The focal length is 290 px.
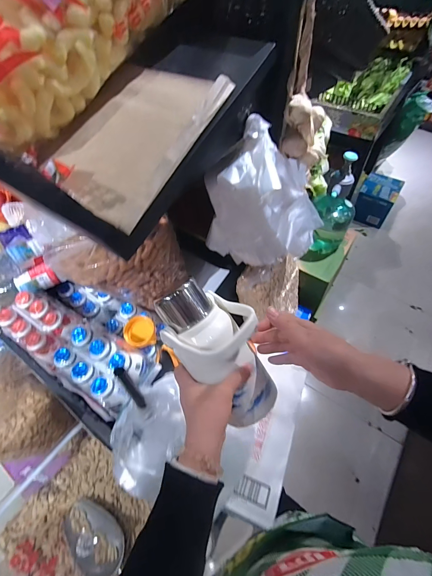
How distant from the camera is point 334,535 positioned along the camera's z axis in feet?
1.363

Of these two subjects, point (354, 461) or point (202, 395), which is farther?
point (354, 461)

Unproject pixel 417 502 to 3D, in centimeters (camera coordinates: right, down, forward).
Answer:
(57.4, 61.1, 81.5)

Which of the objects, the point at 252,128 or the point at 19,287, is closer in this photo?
the point at 252,128

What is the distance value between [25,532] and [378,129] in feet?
7.078

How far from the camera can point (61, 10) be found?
353 millimetres

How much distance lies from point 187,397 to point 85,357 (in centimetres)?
28.6

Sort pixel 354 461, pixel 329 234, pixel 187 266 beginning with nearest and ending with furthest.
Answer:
pixel 187 266 → pixel 329 234 → pixel 354 461

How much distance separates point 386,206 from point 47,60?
2.218 metres

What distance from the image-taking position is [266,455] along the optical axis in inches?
25.82

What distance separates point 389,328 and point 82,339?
1681 mm

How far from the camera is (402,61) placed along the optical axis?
1647 mm

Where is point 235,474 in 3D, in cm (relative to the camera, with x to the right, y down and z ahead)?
(4.2, 40.7, 62.3)

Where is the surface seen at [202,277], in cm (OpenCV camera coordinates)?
(-4.0, -3.4, 87.3)

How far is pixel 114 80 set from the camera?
18.52 inches

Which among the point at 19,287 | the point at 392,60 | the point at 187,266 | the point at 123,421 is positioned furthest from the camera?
the point at 392,60

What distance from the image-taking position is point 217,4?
0.585m

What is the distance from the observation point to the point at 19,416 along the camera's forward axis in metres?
0.684

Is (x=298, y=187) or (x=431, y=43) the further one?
(x=431, y=43)

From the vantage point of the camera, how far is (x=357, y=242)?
2.053 metres

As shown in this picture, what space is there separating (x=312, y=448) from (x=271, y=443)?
2.440 feet

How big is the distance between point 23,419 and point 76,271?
384 millimetres

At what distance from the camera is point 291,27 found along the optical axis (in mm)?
454
